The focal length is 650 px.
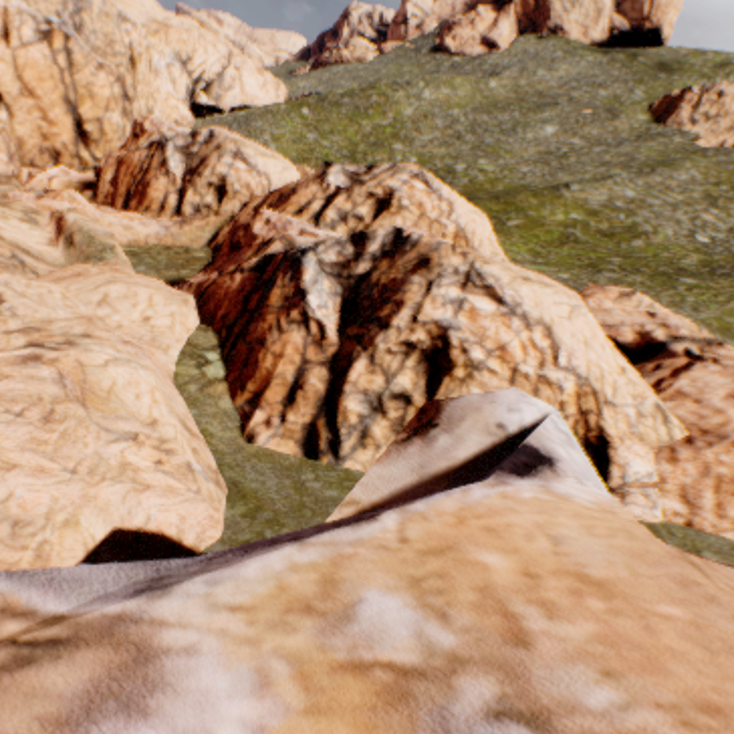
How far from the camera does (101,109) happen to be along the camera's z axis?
59678 mm

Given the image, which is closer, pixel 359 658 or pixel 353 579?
pixel 359 658

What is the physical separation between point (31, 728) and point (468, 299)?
17.9m

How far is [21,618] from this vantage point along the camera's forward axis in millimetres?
3264

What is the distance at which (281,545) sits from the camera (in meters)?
4.33

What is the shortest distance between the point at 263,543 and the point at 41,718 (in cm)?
200

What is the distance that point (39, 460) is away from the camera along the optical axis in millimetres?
12363

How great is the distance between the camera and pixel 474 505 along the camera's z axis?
205 inches

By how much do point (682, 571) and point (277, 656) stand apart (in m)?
2.97

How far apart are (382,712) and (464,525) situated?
6.75 feet

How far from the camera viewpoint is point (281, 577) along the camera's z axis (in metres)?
3.92

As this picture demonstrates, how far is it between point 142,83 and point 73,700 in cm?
7275

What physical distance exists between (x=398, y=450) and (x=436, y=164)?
67.6m

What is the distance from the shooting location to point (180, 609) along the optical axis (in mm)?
3487

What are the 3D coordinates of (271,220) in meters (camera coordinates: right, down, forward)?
(-4.17, -5.99, 27.37)

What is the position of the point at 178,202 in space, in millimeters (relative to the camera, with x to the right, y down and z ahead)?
(-13231, -11198, 44477)

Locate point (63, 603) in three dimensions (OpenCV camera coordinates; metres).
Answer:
(-1.79, 1.39, 3.48)

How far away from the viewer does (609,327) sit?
26539mm

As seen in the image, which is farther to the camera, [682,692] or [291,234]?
[291,234]

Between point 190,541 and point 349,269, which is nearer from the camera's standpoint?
point 190,541

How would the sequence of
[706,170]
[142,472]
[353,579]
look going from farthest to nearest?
[706,170], [142,472], [353,579]

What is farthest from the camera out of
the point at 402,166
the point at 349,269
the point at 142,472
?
the point at 402,166

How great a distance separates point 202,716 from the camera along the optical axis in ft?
9.09
